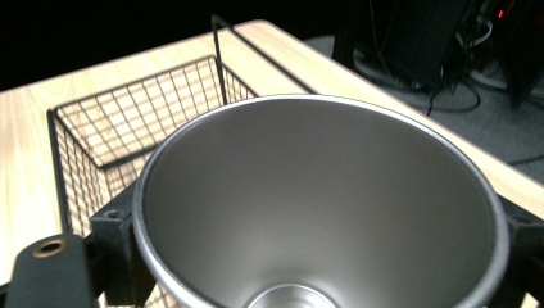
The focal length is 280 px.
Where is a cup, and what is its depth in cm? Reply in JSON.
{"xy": [321, 205], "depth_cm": 10.6}
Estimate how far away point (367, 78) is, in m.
1.597
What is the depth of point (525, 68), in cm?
122.8
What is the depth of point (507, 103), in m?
1.429
